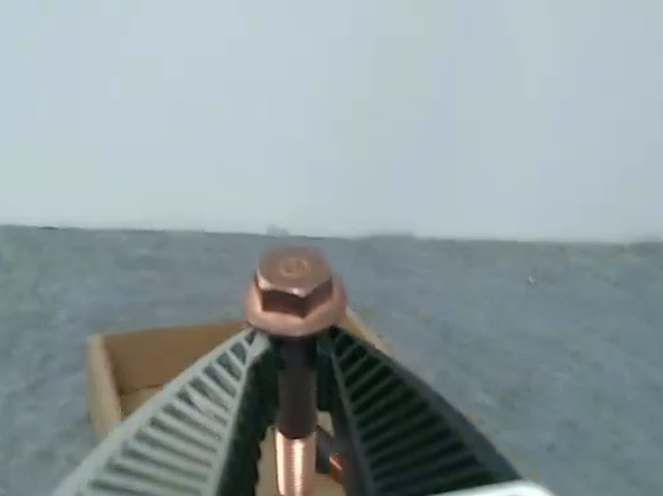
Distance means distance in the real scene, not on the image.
the point at (352, 413) to the point at (185, 465) dist	26 mm.
the point at (150, 426) to the point at (395, 413) dist	37 mm.
the point at (380, 375) to the point at (403, 492) dist	25 mm.
